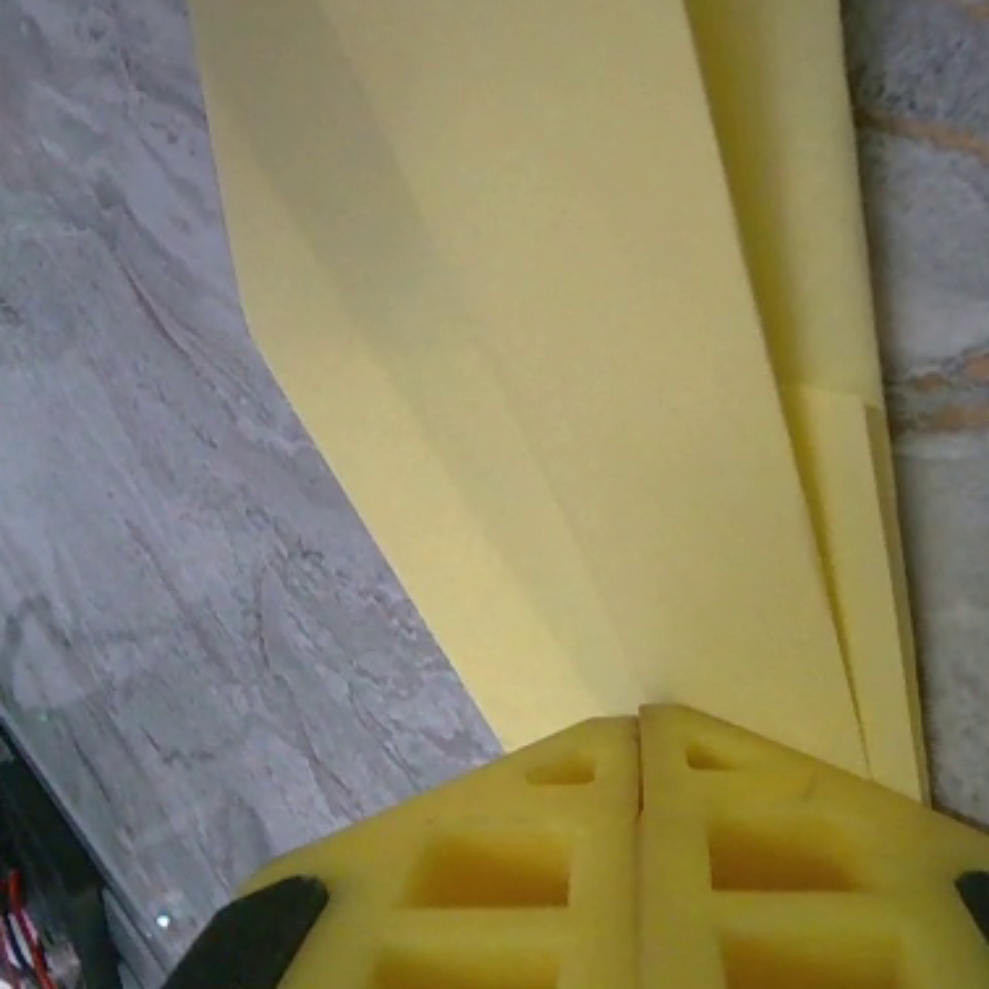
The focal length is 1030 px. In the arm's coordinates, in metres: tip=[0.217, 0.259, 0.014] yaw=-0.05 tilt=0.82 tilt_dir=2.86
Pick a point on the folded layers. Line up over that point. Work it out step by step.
Folded layers: at (553, 270)
Spot straight below the gripper: (663, 752)
Gap right in the image ≈ -0.007 m
Gap up in the image ≈ 0.045 m
Image right, in the arm's axes = (cos(yaw), sin(yaw)) = (cos(-0.05), sin(-0.05)) = (0.999, -0.050)
Image up, in the arm's axes = (-sin(yaw), cos(yaw)) = (0.050, 0.999)
Move = gap right × image right + gap up × image up = -0.007 × (0.999, -0.050) + 0.045 × (0.050, 0.999) = (-0.005, 0.045) m
New position = tip + move = (0.217, 0.259) + (-0.005, 0.045) = (0.212, 0.304) m
Distance to move = √((-0.005)² + 0.045²) = 0.045 m
Lined up before moving (within 0.02 m)? 0.045 ≥ 0.02, so no
